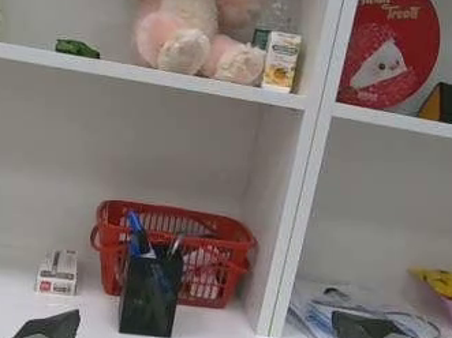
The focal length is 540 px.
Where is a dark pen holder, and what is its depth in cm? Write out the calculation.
Pixel: (152, 293)
Endpoints: (143, 334), (158, 246)
Size in pixels = sqrt((158 - 143)^2 + (334 - 246)^2) = 89 px
Physical size ≈ 11.3 cm
Depth = focal length * physical size / size in pixels = 540 * 11.3 / 89 = 68.6 cm
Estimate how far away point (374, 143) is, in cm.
90.5
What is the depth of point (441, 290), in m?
0.865
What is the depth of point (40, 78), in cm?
82.1
